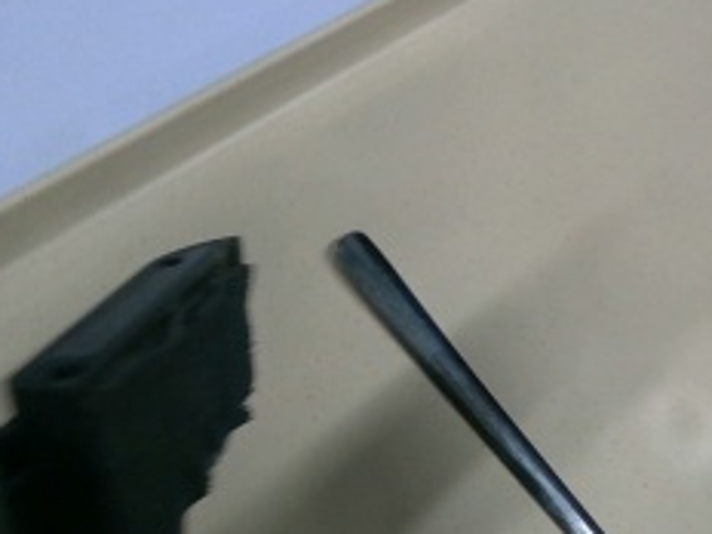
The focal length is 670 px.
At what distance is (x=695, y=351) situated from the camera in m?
0.16

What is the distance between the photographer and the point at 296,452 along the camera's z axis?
146mm

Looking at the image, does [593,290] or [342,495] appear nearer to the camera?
[342,495]

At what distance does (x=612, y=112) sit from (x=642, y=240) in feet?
0.13

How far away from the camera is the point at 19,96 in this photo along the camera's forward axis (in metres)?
0.17

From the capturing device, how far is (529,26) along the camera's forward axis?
193 millimetres

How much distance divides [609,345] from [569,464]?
32 millimetres

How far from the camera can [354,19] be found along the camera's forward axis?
0.17 metres

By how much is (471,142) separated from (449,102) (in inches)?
0.52

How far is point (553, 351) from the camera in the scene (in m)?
0.16

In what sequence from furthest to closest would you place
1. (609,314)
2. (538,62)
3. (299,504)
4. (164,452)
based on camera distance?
(538,62)
(609,314)
(299,504)
(164,452)

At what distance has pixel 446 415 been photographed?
15.1 cm

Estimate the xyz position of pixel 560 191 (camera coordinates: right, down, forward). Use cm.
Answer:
(5.5, -2.0, 17.5)

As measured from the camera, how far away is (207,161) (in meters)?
0.17

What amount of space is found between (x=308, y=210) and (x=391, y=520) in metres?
0.07

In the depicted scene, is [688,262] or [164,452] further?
[688,262]

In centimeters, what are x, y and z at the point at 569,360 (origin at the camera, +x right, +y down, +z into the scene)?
(5.2, 2.3, 15.8)

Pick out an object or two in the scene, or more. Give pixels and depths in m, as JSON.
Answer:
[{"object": "handle", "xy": [458, 379], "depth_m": 0.154}]
